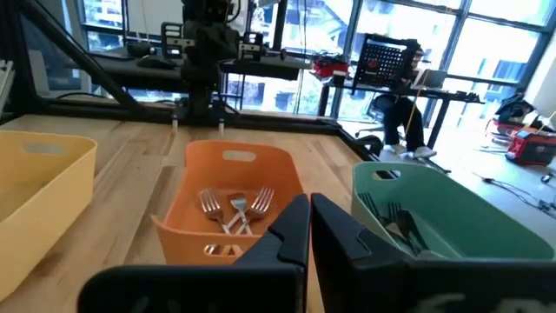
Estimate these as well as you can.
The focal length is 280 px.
Estimate the camera's range to pixel [447, 100]. Answer in a sentence.
Answer:
The distance from the camera to pixel [447, 100] is 271.8 centimetres.
From the camera's point of view, how much farther is pixel [371, 73] than pixel [219, 89]? Answer in a sentence.
Answer:
The front-to-back separation from pixel [219, 89] back to pixel [371, 73] is 165.1 centimetres.
How much distance lies between pixel [106, 201] and pixel [165, 207], point to point? Tell me briefly.
Answer:
Straight-line distance, pixel [106, 201] to pixel [165, 207]: 7.7 centimetres.
